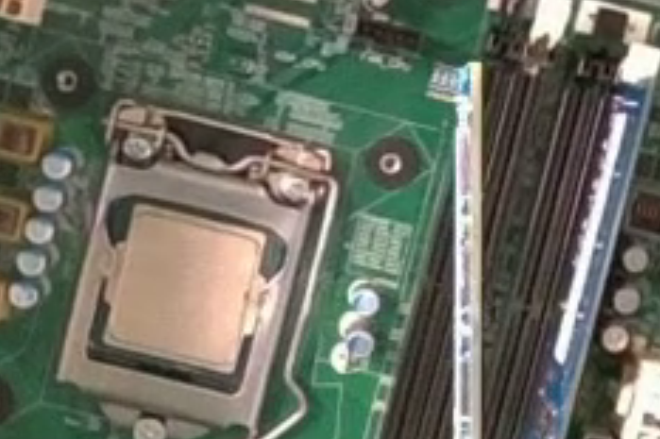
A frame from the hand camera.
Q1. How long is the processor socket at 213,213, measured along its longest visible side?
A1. About 7.1cm.

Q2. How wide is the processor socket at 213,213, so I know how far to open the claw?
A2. About 5.0cm.

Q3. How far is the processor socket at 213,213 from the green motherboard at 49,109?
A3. About 4.5cm.

